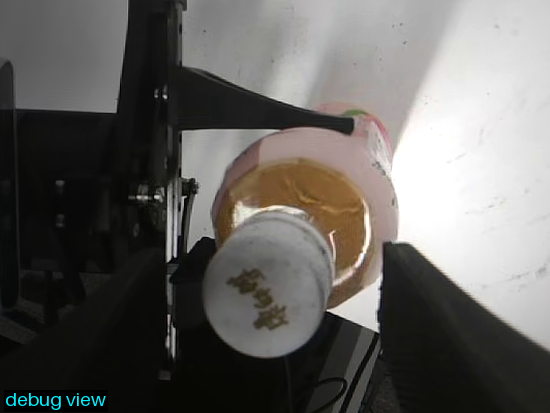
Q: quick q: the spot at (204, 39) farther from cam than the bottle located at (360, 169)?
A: Yep.
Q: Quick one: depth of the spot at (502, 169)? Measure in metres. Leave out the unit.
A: 0.304
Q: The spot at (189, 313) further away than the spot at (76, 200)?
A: Yep.
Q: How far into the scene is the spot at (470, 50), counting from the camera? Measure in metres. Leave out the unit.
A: 0.289
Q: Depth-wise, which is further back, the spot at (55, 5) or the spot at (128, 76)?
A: spot at (55, 5)
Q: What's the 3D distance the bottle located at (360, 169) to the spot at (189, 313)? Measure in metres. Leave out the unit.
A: 0.091
